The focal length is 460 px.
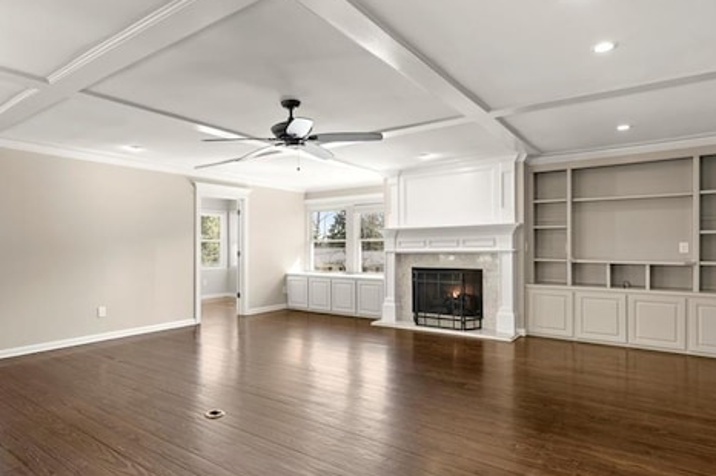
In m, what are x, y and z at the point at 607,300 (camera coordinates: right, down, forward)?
(3.11, 0.79, 6.11)

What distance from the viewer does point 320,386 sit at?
415 cm

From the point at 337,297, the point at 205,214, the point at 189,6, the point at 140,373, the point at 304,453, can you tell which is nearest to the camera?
the point at 189,6

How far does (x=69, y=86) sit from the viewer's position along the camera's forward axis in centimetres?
339

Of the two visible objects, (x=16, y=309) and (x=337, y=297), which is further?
(x=337, y=297)

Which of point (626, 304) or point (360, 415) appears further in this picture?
point (626, 304)

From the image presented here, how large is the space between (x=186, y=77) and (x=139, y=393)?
264 cm

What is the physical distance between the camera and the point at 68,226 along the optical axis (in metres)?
5.56

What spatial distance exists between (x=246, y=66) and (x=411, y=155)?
3543 mm

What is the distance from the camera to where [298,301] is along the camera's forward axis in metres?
8.94

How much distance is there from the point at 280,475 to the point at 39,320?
4.41m

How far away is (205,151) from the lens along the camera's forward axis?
229 inches

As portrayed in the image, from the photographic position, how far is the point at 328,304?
8590 mm

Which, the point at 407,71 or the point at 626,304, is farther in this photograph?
the point at 626,304

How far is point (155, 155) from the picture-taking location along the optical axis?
6068mm

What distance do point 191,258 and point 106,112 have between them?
3375 millimetres

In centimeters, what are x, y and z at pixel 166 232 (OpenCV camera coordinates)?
(-289, -8, 676)

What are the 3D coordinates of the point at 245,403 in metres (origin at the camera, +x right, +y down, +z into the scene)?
(-0.92, 1.33, 3.66)

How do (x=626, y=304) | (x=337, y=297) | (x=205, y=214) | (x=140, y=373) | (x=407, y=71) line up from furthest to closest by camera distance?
(x=205, y=214) > (x=337, y=297) > (x=626, y=304) > (x=140, y=373) > (x=407, y=71)

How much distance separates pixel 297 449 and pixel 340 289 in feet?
18.4

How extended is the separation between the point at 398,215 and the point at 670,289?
3638 mm

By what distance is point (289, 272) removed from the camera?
9.15 meters

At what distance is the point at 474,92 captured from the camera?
3904 millimetres
